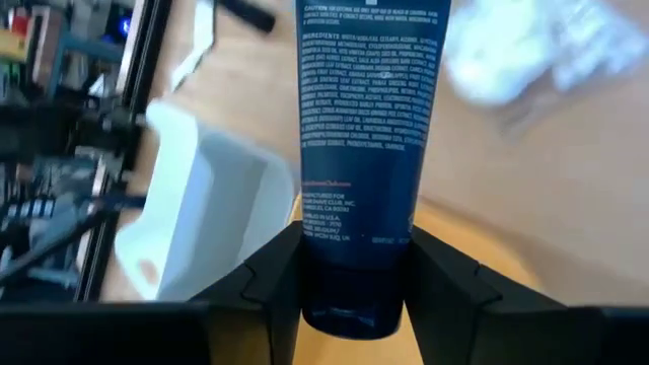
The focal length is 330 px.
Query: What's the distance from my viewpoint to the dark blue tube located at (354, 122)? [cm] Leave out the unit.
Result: 7.9
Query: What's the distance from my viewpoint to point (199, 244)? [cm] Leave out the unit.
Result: 34.2
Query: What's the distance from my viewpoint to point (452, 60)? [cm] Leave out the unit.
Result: 21.4
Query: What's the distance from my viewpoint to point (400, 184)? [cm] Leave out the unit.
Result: 8.2
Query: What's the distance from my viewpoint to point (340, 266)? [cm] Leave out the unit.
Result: 8.5
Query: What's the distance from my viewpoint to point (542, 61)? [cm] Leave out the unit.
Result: 17.9
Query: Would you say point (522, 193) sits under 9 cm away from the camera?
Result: no
